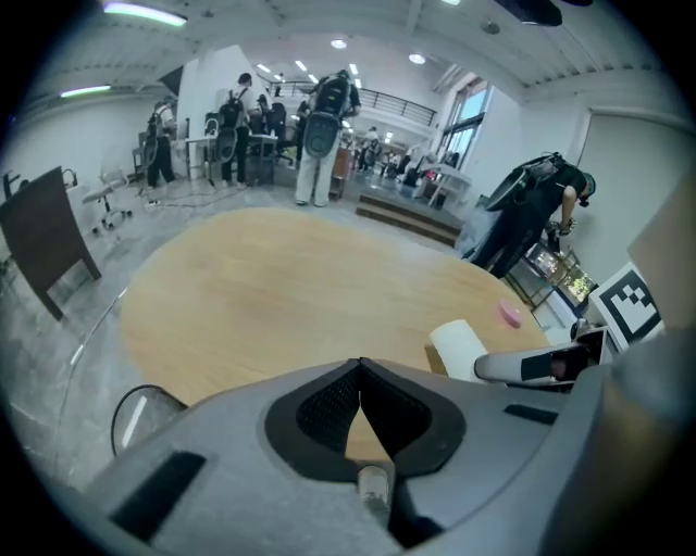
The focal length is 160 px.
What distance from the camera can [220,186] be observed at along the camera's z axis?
1.885m

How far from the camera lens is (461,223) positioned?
255.0cm

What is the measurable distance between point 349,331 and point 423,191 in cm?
430.9

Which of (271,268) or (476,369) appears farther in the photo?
(271,268)

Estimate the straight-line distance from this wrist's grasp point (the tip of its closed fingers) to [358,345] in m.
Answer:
0.092

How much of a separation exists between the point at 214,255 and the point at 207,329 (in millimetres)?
157

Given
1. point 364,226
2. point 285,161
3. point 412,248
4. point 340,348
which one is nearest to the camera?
point 340,348

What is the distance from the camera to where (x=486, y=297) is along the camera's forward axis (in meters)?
0.365

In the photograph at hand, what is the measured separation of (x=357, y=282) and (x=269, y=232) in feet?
0.762

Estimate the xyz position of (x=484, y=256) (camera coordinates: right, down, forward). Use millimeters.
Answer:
(1249, -209, 1341)

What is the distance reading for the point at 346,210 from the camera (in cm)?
207.0

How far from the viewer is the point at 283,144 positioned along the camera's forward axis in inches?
99.08

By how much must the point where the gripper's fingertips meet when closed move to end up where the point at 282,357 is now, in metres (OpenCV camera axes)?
(-0.087, 0.034, 0.052)

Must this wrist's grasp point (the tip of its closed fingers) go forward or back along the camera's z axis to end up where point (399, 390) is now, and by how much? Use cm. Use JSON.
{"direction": "back", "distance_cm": 3.9}

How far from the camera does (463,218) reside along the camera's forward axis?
2.504 meters

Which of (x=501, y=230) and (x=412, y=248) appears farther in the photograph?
(x=501, y=230)

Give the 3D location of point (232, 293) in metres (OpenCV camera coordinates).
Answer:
(-0.173, 0.022, 0.202)

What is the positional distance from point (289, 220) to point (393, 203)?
2.151 metres

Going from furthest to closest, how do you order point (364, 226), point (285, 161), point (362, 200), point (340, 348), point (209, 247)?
point (285, 161) > point (362, 200) > point (364, 226) > point (209, 247) > point (340, 348)

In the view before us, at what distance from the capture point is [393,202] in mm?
2268

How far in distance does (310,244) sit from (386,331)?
0.235m

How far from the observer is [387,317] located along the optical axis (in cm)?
24.2

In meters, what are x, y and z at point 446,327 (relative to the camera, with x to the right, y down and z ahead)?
(0.118, 0.063, 0.192)

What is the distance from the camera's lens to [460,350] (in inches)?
6.50

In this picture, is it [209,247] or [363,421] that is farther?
[209,247]

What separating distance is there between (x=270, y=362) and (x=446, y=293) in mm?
341

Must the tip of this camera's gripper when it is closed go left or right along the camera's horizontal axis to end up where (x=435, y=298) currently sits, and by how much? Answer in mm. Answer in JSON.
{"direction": "right", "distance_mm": 153}
